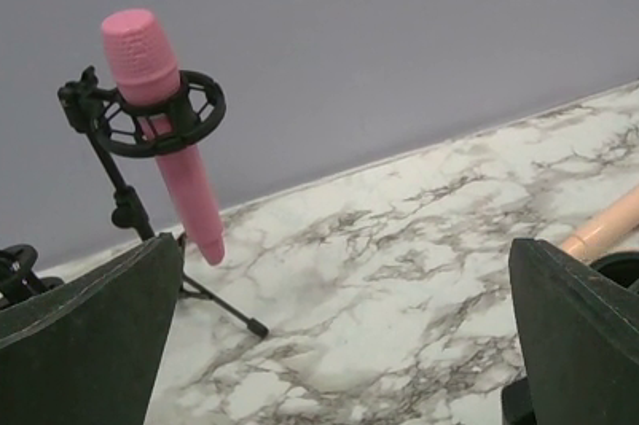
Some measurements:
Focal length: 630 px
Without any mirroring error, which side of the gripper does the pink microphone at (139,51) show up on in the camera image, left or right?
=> left
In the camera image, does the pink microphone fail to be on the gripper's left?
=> no
